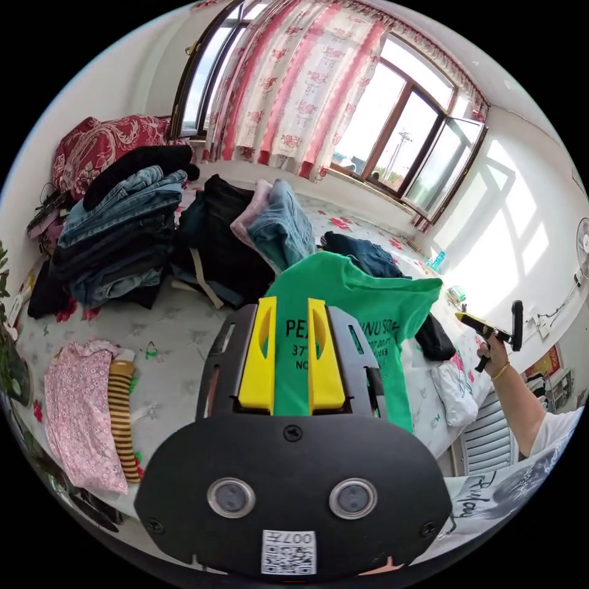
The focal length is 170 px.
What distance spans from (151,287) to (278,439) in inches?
22.26

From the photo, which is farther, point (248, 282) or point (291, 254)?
point (248, 282)

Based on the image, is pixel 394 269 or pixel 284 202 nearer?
pixel 284 202

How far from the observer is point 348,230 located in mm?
1431

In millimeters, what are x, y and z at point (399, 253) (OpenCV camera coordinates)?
(1059, -482, 1563)

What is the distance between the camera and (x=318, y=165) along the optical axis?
130.1cm

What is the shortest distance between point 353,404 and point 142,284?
1.895 feet

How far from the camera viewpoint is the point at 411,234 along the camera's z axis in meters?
2.045

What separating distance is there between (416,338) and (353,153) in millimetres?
1946

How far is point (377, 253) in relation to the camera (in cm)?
75.3

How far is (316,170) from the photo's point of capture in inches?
52.52

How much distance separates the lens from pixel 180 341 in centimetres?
41.9

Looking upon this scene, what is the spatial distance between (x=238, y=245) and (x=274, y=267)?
0.109 m

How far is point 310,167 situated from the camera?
4.350 ft

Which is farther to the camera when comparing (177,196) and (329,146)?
(329,146)

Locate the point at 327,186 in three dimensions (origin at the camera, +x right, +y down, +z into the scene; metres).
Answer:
(0.319, -1.150, 1.518)

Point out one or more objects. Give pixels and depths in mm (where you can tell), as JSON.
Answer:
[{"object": "green shirt", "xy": [362, 300]}, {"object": "bed", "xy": [175, 328], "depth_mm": 436}]

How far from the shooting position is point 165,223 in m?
0.326
